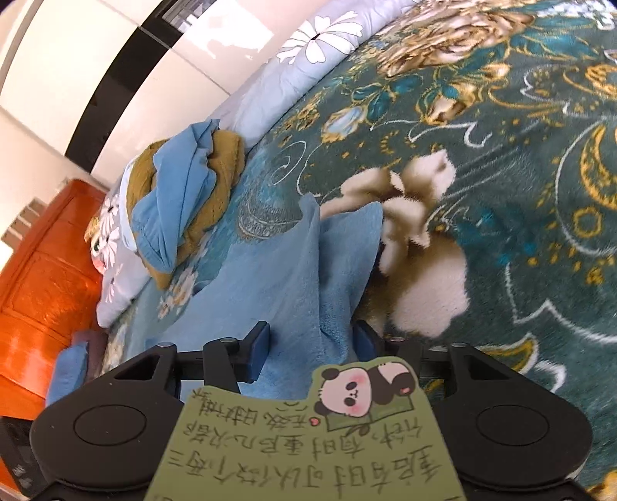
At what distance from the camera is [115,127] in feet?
4.760

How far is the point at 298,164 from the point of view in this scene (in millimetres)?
353

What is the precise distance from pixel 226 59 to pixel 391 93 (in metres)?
1.611

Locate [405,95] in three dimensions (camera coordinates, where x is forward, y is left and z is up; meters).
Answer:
(0.259, -0.097, 0.171)

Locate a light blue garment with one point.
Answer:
[278, 278]

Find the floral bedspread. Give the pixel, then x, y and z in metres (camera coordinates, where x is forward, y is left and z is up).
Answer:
(520, 173), at (0.131, -0.120, 0.049)

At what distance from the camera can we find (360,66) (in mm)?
396

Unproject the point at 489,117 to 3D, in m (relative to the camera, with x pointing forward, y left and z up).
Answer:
(0.164, -0.129, 0.103)

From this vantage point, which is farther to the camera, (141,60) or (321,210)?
(141,60)

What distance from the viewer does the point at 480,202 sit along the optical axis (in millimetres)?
146

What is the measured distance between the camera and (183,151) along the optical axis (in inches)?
15.48

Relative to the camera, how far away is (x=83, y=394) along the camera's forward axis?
0.160ft

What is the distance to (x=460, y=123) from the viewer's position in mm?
184

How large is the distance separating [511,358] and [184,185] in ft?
1.435

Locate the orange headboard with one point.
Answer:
(42, 289)

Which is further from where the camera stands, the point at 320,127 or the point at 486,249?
the point at 320,127

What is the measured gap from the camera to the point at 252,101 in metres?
0.521

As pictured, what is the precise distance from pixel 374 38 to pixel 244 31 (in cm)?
135.0

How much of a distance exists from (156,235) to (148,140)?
161.1 centimetres

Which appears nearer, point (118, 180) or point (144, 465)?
point (144, 465)
